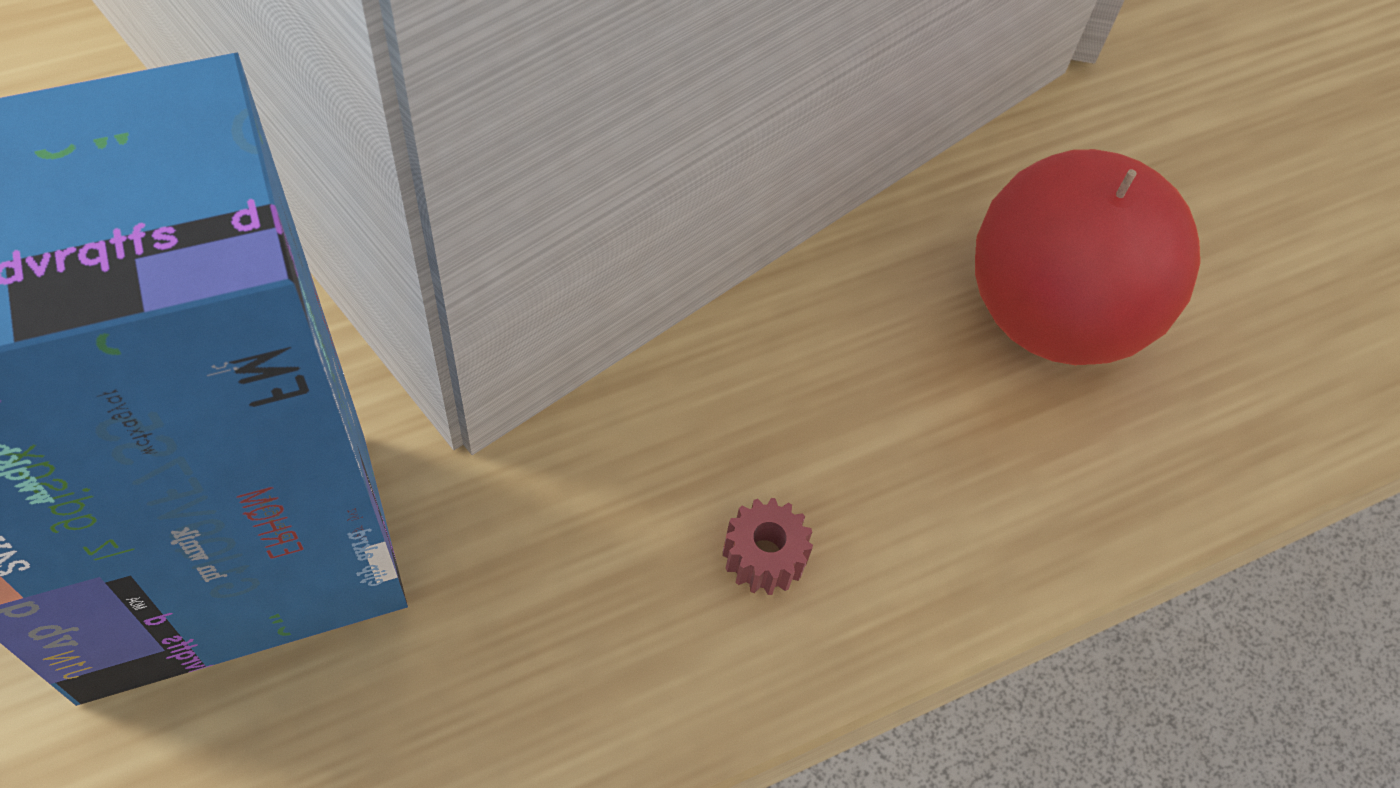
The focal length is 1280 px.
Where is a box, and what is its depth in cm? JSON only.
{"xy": [168, 393], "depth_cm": 24.3}
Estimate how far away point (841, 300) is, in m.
0.43
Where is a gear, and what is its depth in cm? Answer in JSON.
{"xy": [774, 531], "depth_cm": 38.0}
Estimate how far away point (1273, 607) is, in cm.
110.7
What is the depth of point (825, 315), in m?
0.43
